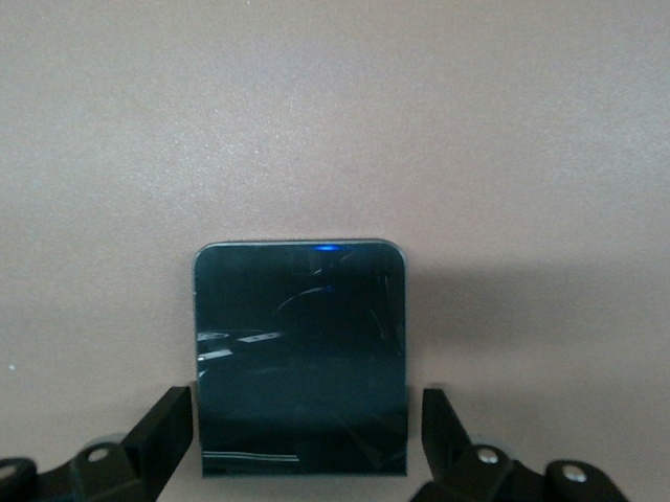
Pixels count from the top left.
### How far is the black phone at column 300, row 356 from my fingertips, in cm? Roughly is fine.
~3 cm.

